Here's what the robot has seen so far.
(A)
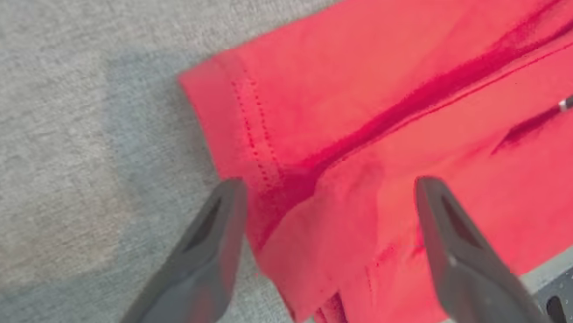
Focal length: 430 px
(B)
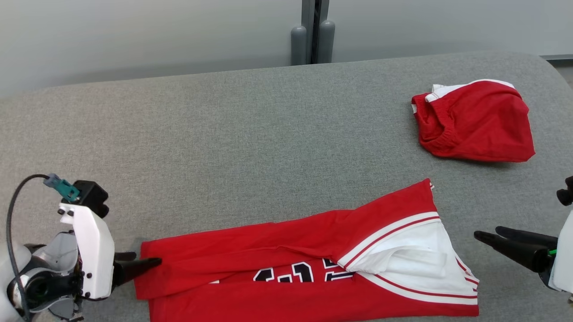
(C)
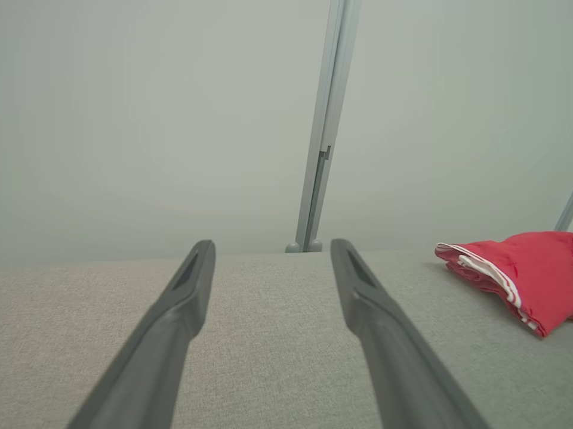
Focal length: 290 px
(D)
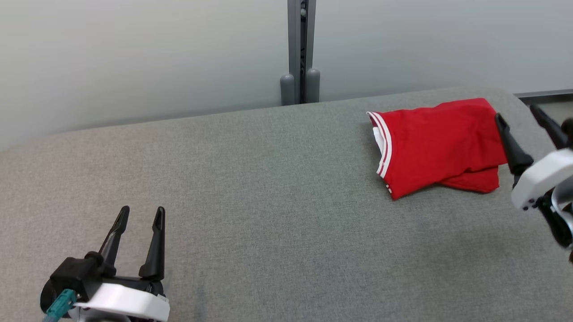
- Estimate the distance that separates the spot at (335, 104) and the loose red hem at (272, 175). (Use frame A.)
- 3.1 cm
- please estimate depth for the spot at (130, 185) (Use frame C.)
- 63.1 cm
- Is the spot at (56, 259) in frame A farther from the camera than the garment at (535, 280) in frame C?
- No
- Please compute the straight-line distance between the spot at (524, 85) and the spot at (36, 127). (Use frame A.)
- 16.4 cm
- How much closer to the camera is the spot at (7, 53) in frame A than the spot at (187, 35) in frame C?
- 40.2 cm
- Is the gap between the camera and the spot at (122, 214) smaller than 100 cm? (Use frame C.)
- Yes
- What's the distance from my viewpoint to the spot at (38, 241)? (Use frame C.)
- 62.3 cm
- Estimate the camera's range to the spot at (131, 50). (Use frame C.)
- 51.8 cm
